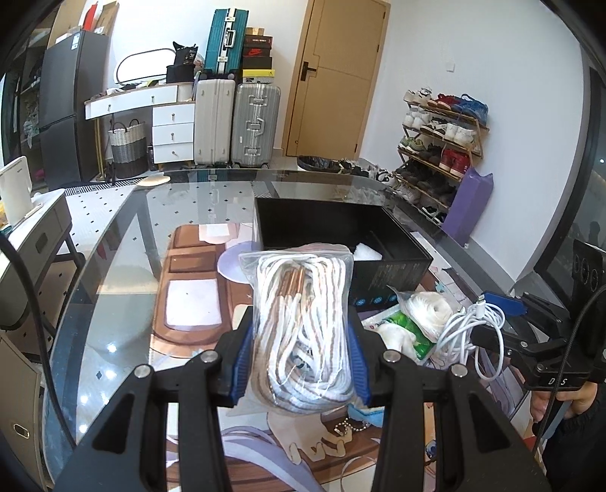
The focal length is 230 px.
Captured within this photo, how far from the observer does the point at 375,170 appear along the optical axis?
1973 mm

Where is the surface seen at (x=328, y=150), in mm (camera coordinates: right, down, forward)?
(295, -1127, 2415)

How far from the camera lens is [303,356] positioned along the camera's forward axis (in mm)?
95

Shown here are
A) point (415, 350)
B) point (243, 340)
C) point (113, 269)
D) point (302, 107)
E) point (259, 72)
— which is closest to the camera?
point (243, 340)

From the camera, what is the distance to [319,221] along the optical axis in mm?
291

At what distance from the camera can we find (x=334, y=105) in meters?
2.083

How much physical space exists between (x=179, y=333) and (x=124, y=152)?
191.9 cm

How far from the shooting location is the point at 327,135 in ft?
7.512

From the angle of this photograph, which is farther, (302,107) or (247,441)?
(302,107)

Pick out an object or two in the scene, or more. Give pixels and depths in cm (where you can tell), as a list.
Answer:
- open black box (394,265): 20.3 cm
- small bead chain (349,428)
- round glass table (114,265)
- green packet (405,329)

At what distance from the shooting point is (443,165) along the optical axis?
4.203ft

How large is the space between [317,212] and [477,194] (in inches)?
53.05

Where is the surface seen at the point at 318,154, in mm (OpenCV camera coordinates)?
(184, -1067, 2417)

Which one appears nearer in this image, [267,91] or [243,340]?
[243,340]

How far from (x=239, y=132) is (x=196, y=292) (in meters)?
1.697

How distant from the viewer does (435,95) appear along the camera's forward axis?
133.3cm

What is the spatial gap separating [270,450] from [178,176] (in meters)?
0.554

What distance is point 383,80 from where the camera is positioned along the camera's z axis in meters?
1.885
